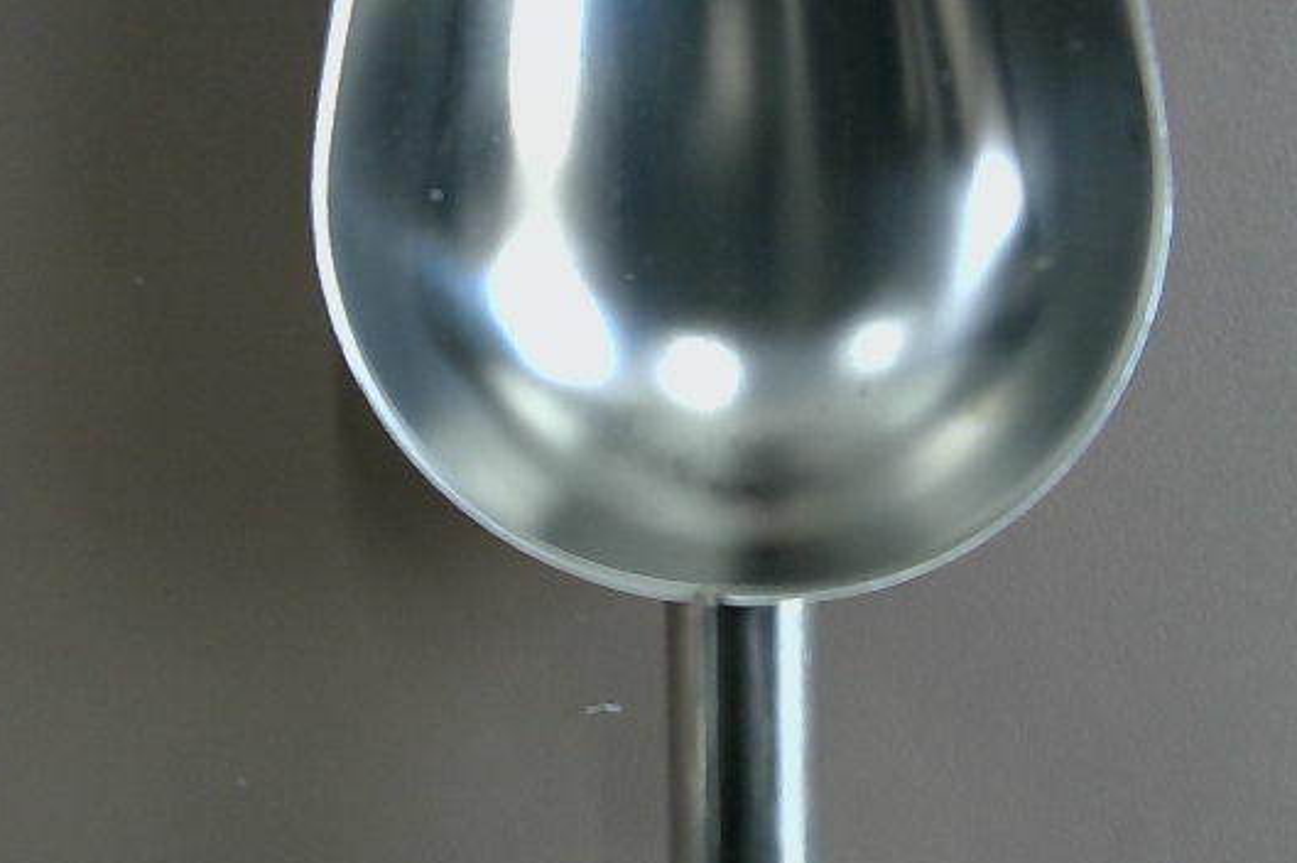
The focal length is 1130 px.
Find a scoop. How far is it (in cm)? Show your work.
Pixel: (744, 192)
Opposite edges: (351, 370), (1131, 370)
Span in pixels = 1131 − 351 = 780 px
True span ≈ 8.8 cm
Depth = focal length × true span / span in pixels = 1130 × 8.8 / 780 = 12.7 cm
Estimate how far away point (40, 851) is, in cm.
18.5
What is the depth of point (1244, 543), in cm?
17.9
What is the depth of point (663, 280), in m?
0.14
